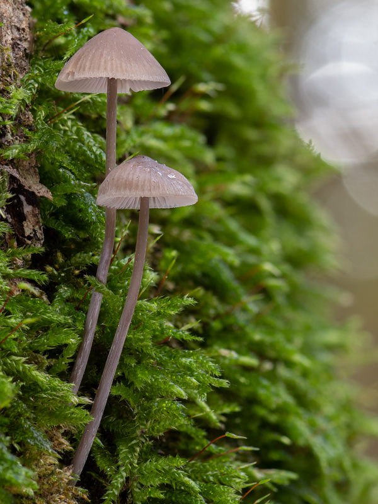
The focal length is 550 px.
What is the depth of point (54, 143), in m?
0.096
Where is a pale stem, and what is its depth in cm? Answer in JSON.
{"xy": [106, 245], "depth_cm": 9.1}
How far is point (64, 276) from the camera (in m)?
0.100
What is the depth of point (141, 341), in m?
0.097
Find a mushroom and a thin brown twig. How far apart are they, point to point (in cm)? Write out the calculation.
Mushroom: pixel (110, 78), depth: about 9.2 cm
Thin brown twig: pixel (62, 34), depth: about 10.3 cm
Gap across the image: about 1.6 cm
Depth gap = 10.3 - 9.2 = 1.1 cm
Straight-line distance = sqrt(gap across the image^2 + depth gap^2) = sqrt(1.6^2 + 1.1^2) = 1.9 cm
